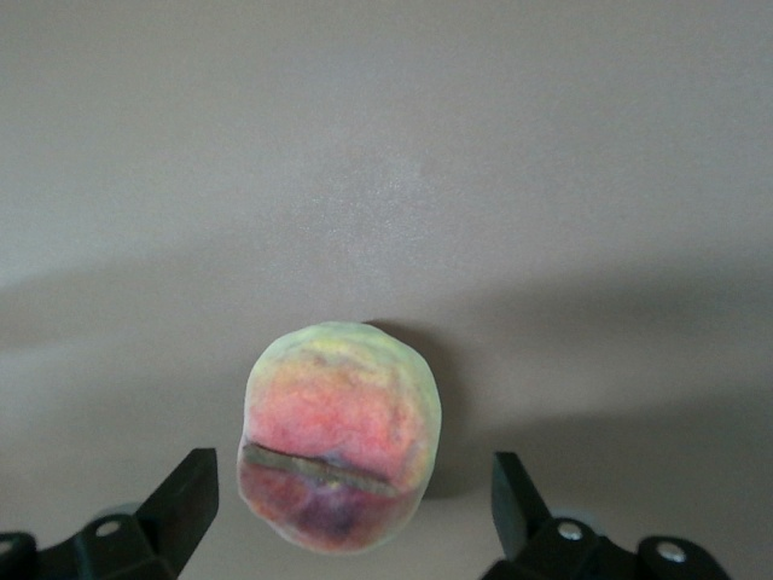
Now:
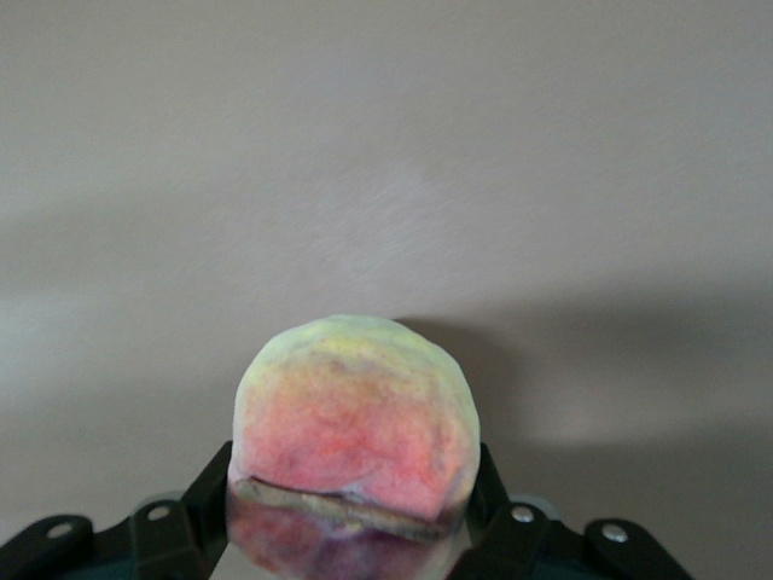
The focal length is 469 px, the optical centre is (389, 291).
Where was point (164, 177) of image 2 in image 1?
[190, 178]
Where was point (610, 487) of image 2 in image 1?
[591, 440]
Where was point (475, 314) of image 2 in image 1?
[469, 293]
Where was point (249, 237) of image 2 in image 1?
[268, 230]
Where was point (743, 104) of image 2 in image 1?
[701, 100]
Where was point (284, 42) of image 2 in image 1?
[292, 54]
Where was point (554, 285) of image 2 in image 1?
[539, 265]
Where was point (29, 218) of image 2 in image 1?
[70, 218]
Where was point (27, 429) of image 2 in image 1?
[77, 406]
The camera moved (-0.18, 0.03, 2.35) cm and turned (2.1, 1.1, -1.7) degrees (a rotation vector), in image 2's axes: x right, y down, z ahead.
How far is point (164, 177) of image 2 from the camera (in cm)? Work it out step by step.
Match in image 1: (190, 178)
Lens distortion: small
Without the rotation = (190, 178) rotated by (-2.1, -1.1, 1.7) degrees = (184, 189)
Disparity in x = 184 - 164 = 20 px
Pixels from centre = 184 - 389 = -205 px
Depth = (focal length · move right - pixels from centre · move ahead) / disparity = (469 · (-0.18) - (-205) · 2.35) / 20 = (-84.42 - (-481.75)) / 20 = 397.33 / 20 = 19.9 cm
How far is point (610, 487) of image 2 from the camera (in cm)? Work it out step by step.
Match in image 1: (591, 440)
Lens distortion: small
Without the rotation = (591, 440) rotated by (-2.1, -1.1, 1.7) degrees = (578, 464)
Disparity in x = 578 - 610 = -32 px
Pixels from centre = 578 - 389 = 189 px
Depth = (focal length · move right - pixels from centre · move ahead) / disparity = (469 · (-0.18) - 189 · 2.35) / (-32) = (-84.42 - 444.15) / (-32) = -528.57 / (-32) = 16.5 cm
